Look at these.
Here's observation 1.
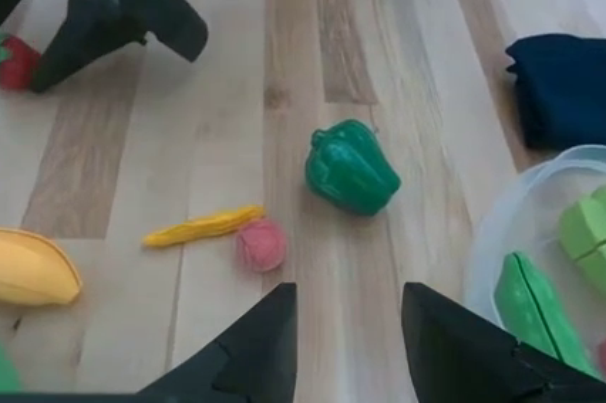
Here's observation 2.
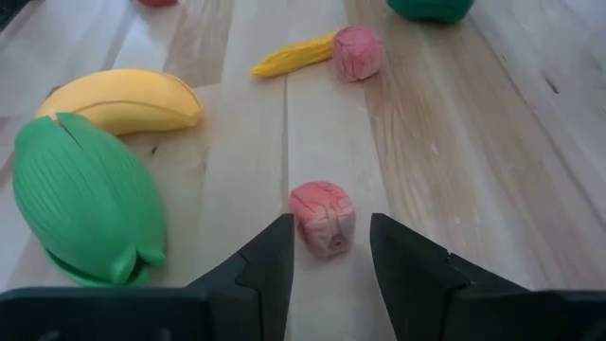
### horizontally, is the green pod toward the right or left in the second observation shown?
Left.

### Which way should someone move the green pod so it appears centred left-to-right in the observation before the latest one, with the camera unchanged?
Left.

